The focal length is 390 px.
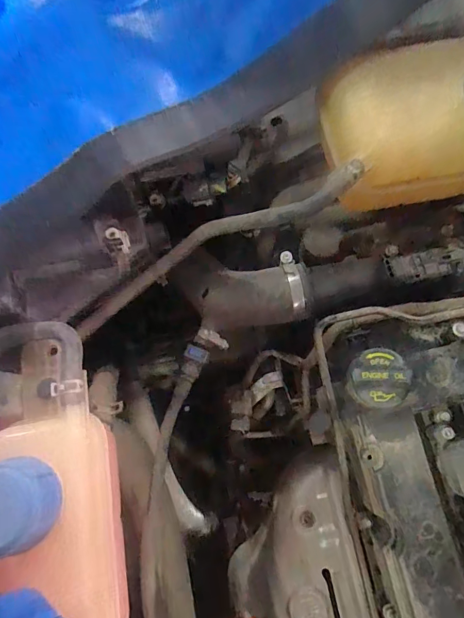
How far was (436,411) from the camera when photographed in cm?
35.4

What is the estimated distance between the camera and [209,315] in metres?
0.425

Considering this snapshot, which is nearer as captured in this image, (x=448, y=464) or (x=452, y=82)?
(x=448, y=464)

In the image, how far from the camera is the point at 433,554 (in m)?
0.317

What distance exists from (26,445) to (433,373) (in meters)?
0.343

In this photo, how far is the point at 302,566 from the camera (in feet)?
1.476

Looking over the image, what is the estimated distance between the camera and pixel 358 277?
1.297 ft

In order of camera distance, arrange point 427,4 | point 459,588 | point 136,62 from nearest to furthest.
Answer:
point 459,588
point 427,4
point 136,62

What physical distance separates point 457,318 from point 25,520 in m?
0.367

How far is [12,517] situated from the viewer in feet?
0.768

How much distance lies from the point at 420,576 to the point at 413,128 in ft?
1.272

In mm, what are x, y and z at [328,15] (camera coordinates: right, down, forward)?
(82, -247, 330)

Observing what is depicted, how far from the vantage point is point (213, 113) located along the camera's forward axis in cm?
38.9

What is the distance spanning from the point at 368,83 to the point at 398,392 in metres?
0.286

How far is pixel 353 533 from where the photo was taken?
15.74 inches

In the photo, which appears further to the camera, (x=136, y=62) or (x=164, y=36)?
(x=136, y=62)

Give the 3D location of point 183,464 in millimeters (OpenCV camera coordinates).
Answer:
(-81, 269, 680)

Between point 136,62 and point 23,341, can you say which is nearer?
point 23,341

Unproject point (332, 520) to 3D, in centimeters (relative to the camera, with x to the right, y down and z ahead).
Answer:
(11.8, 24.5, 44.4)

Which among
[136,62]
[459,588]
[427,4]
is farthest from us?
[136,62]

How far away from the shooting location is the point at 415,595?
1.018 feet

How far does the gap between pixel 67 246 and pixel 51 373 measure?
0.352ft

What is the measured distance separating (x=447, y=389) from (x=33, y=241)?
38.8 cm
